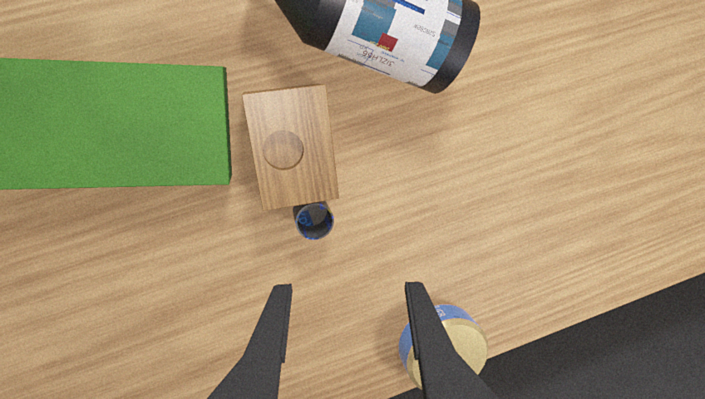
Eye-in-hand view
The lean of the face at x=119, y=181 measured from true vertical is 89 degrees.
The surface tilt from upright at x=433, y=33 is 85 degrees.
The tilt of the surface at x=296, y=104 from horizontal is 0 degrees.
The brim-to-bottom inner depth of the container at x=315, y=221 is 29mm.
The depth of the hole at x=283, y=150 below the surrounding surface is 9mm.
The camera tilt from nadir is 21 degrees.
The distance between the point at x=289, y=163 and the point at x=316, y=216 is 68mm.
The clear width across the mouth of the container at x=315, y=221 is 28mm.
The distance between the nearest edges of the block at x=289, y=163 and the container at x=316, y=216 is 5mm.
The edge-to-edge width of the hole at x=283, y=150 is 29mm.
